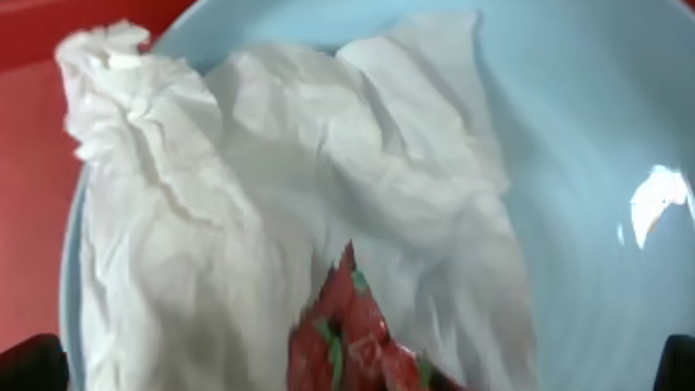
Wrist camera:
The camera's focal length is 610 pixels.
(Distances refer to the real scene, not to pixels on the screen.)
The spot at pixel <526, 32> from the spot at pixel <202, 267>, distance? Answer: 10.5 cm.
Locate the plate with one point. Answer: <647, 112>
